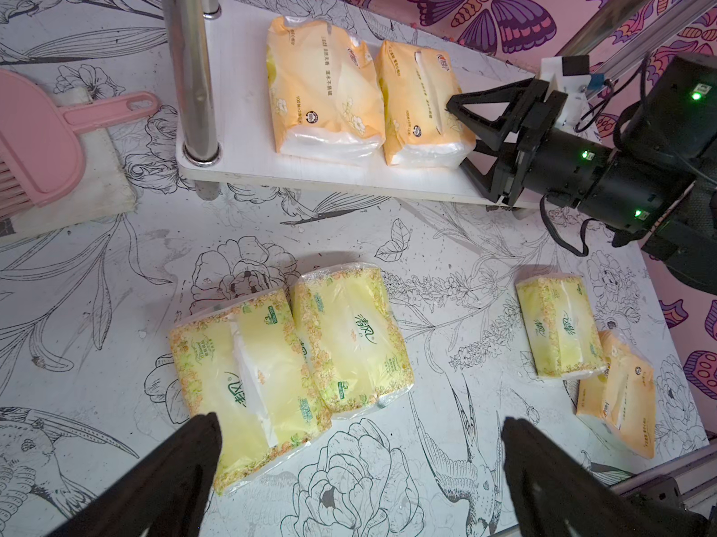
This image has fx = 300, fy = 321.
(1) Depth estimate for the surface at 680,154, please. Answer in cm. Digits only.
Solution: 20.8
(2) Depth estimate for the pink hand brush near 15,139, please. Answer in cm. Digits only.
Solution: 25.6
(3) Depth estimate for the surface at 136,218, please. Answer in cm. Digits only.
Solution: 28.6
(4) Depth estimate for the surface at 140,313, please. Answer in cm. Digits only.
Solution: 26.7
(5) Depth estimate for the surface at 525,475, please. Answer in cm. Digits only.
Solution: 8.6
